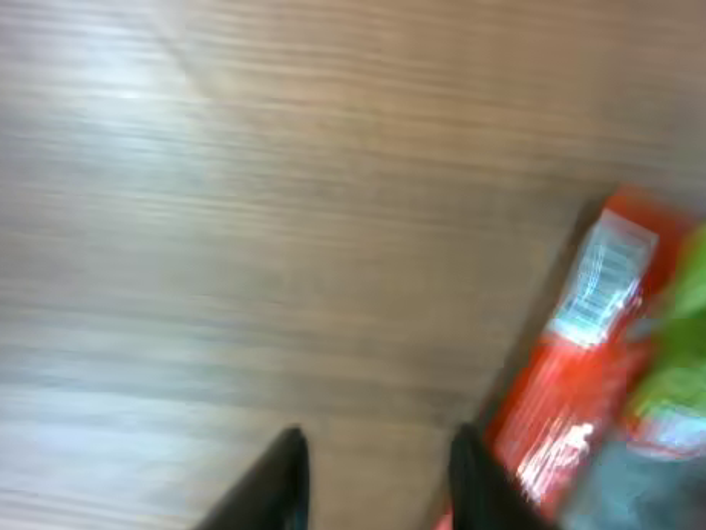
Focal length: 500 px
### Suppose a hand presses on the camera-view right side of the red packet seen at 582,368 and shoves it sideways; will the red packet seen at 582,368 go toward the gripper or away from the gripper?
toward the gripper

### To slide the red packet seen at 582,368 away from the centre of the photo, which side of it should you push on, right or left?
left

